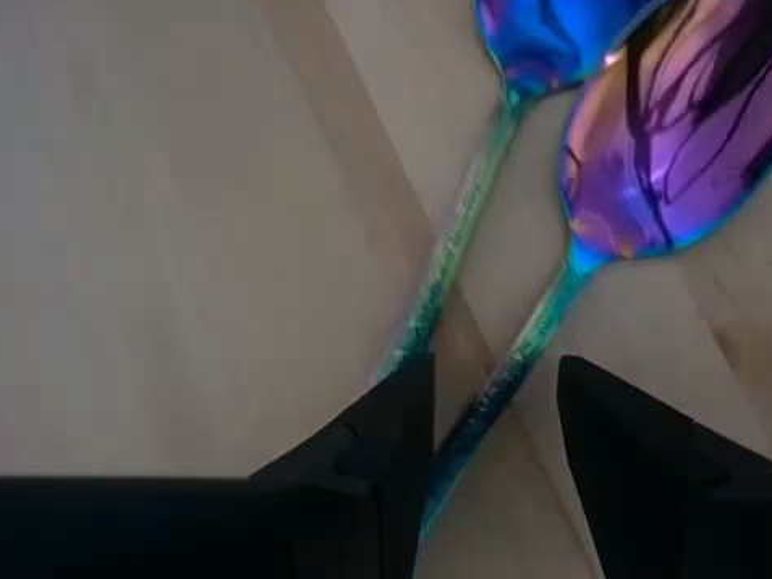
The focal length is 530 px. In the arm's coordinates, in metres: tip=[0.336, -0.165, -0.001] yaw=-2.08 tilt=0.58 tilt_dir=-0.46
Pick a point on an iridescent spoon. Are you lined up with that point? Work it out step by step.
Iridescent spoon: at (690, 110)
Going straight down, the gripper lands at: (505, 385)
Offset right in the picture ≈ 0.038 m
Offset up in the picture ≈ 0.055 m
Picture right, in the arm's axes = (cos(yaw), sin(yaw)) = (cos(-2.08), sin(-2.08)) = (-0.487, -0.873)
Picture up, in the arm's axes = (-sin(yaw), cos(yaw)) = (0.873, -0.487)
Move = offset right * picture right + offset up * picture up = 0.038 * (-0.487, -0.873) + 0.055 * (0.873, -0.487) = (0.030, -0.060) m
Target = tip + move = (0.336, -0.165) + (0.030, -0.060) = (0.366, -0.225) m
Length of the move = sqrt(0.030^2 + (-0.060)^2) = 0.067 m
Lined up (within 0.02 m)? 0.067 >= 0.02, so no
